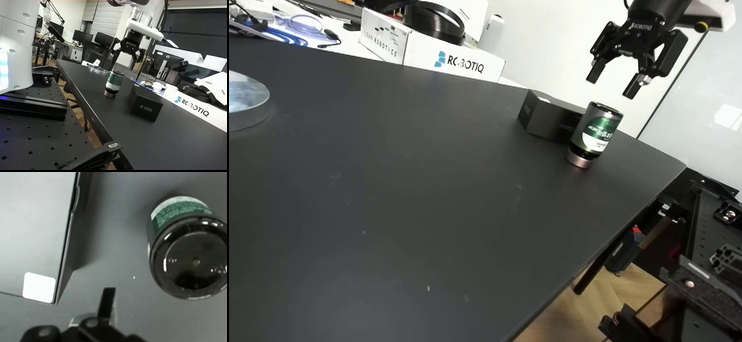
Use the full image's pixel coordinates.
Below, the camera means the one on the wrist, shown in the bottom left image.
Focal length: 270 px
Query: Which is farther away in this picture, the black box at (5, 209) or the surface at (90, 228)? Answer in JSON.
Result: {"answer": "surface at (90, 228)"}
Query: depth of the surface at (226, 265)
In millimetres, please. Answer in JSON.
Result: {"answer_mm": 185}
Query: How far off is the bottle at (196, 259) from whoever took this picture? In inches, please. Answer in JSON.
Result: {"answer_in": 7}
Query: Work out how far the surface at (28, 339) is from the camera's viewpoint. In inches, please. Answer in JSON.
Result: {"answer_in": 4}
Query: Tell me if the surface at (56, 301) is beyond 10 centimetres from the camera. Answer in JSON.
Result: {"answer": true}
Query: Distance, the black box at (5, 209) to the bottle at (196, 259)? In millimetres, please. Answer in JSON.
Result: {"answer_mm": 150}
